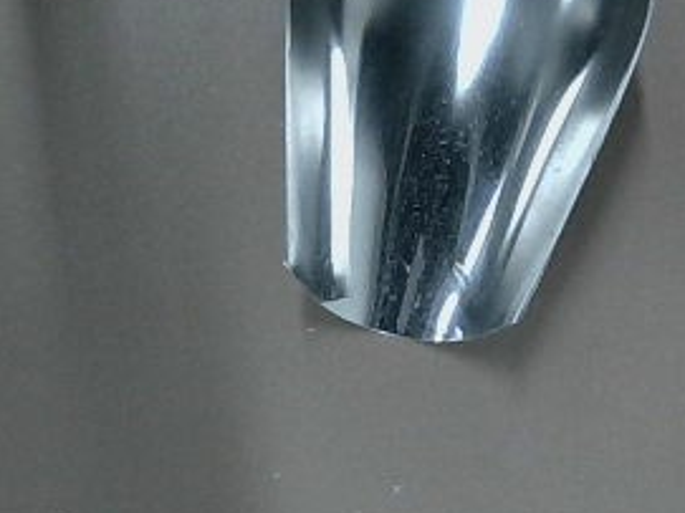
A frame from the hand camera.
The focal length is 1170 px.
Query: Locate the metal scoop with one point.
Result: column 466, row 94
